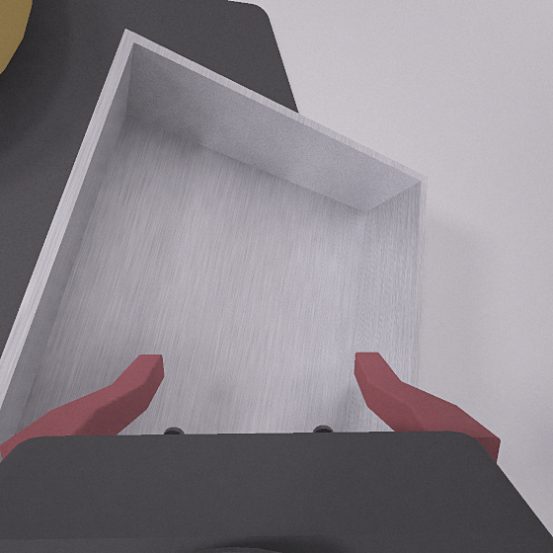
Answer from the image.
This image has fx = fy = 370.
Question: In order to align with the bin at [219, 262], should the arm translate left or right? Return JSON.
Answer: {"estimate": "left"}

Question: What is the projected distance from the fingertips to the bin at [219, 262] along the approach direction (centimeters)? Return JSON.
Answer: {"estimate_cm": 8.5}

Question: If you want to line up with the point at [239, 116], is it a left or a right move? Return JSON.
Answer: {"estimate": "left"}

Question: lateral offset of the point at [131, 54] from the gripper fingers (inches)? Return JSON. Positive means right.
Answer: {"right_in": -2.3}

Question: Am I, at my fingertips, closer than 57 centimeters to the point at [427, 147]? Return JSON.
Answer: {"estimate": true}

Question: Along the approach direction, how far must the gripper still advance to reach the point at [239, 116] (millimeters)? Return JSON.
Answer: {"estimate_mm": 88}

